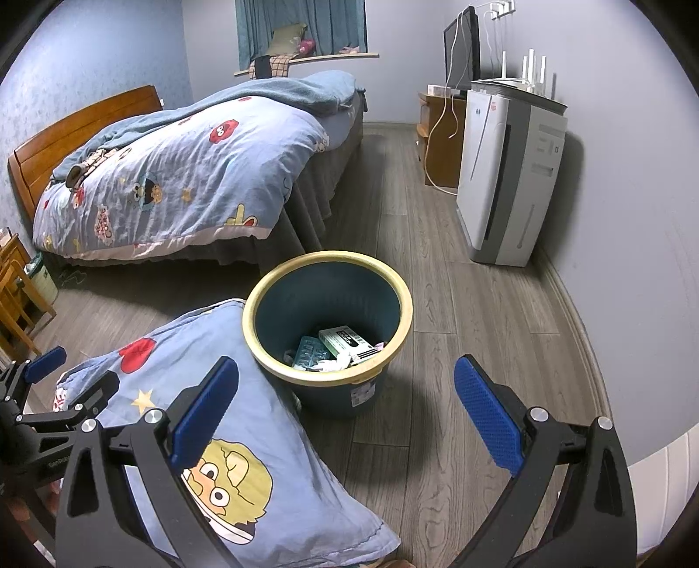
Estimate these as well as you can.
Question: Between the bin at column 328, row 323 and the point at column 413, row 86, what's the distance? [centimeters]
Answer: 281.0 centimeters

Question: I'm trying to figure out if the bin at column 328, row 323 or the point at column 405, row 200 is closer to the camera. Which?
Answer: the bin at column 328, row 323

Question: Of the point at column 440, row 174 and the point at column 413, row 86, which one is farther from the camera?
Answer: the point at column 413, row 86

Question: Which one is less deep in the scene, the point at column 500, row 431 or the point at column 530, row 126?
Answer: the point at column 500, row 431

Question: Which is further into the scene, the point at column 289, row 419 or the point at column 292, row 81?
Answer: the point at column 292, row 81

Question: How much distance lies between the point at column 440, row 174 and the point at column 405, row 200, point to point? [centimeters]
Answer: 29.0 centimeters

